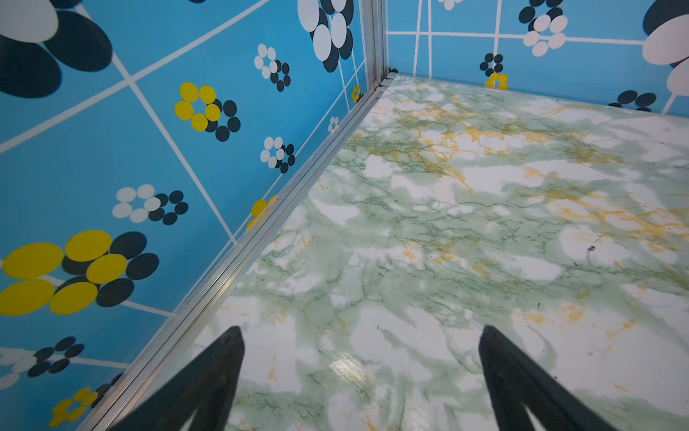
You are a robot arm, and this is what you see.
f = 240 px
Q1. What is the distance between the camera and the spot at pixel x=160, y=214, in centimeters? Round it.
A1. Its depth is about 26 cm.

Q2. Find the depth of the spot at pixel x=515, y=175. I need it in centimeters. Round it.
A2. That's 31 cm.

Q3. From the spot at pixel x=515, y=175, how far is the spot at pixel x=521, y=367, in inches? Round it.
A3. Around 11 in, point to point.

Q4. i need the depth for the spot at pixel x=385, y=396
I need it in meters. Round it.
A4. Its depth is about 0.20 m.

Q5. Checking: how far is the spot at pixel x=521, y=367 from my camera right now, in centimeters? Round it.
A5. It's 7 cm away.

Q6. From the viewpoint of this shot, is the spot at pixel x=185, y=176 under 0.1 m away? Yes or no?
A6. No

